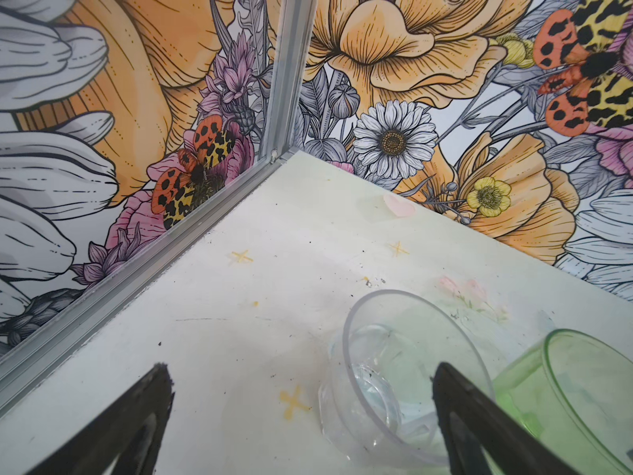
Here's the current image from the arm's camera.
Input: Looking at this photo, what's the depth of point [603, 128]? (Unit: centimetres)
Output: It's about 33.7 centimetres away.
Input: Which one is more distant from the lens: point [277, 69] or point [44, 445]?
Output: Point [277, 69] lies farther out.
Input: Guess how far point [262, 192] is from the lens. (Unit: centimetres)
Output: Roughly 35.5 centimetres from the viewpoint.
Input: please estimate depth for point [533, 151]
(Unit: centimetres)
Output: 37.4 centimetres or so.
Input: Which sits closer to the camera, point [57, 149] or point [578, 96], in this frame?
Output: It looks like point [57, 149] is nearer.
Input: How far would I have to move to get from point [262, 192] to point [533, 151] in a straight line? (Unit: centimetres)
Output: It's about 37.2 centimetres.
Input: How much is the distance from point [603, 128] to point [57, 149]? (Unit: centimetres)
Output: 55.8 centimetres
